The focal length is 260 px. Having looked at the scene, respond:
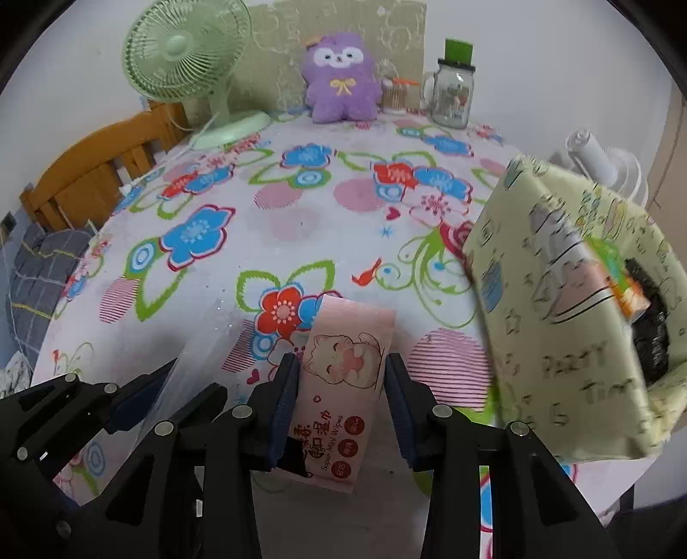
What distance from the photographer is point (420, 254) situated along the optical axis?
20.4 cm

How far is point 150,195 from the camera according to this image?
0.301 metres

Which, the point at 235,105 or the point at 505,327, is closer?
the point at 505,327

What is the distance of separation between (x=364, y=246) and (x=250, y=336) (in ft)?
0.369

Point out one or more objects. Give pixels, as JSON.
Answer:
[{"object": "clear bag", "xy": [202, 344]}, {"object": "yellow box", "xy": [571, 301]}]

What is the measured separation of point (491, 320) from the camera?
14.7 centimetres

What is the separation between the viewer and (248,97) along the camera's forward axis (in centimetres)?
45.3

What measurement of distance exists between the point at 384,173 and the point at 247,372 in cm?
25.3

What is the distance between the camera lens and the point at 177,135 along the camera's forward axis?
0.459m

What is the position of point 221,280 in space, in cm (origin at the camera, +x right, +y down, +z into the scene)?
(-9.6, -1.2, 19.6)

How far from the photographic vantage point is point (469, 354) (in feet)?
0.502

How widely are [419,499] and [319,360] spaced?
95 millimetres

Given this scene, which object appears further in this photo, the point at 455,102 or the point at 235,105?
the point at 235,105

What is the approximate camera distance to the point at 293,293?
0.610 ft

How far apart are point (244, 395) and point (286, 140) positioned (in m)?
0.375

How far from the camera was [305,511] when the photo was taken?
10.4cm

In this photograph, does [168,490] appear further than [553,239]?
No

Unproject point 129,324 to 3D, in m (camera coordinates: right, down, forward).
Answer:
(-0.182, 0.026, 0.173)
